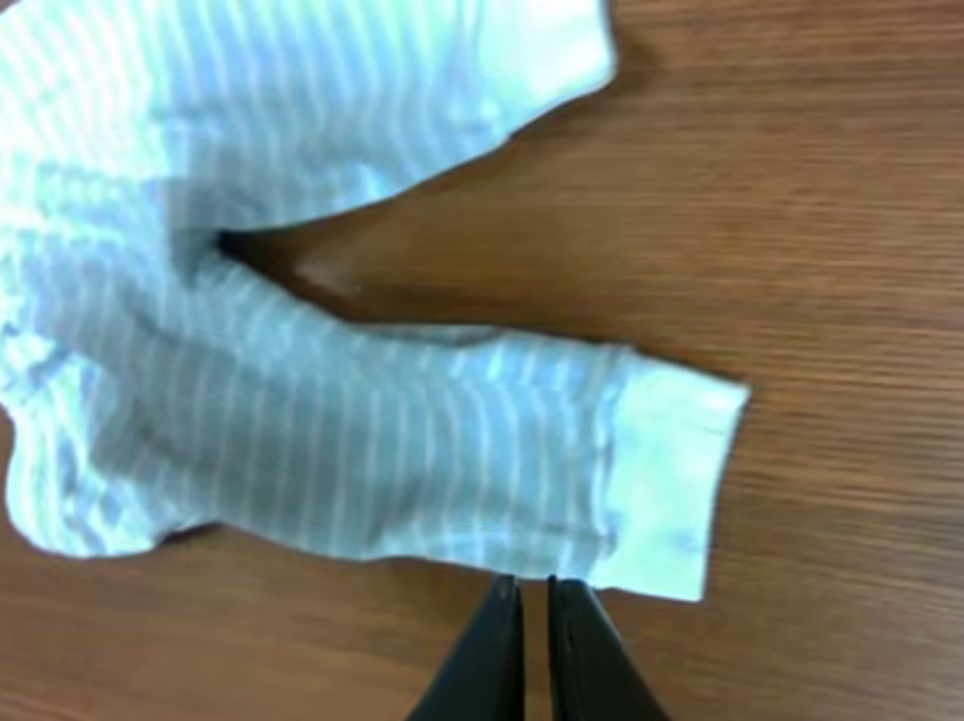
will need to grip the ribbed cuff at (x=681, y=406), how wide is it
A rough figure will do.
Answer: 32 millimetres
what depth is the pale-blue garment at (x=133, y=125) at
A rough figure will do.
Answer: 218 millimetres
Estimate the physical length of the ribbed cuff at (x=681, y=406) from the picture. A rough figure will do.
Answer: 71 millimetres
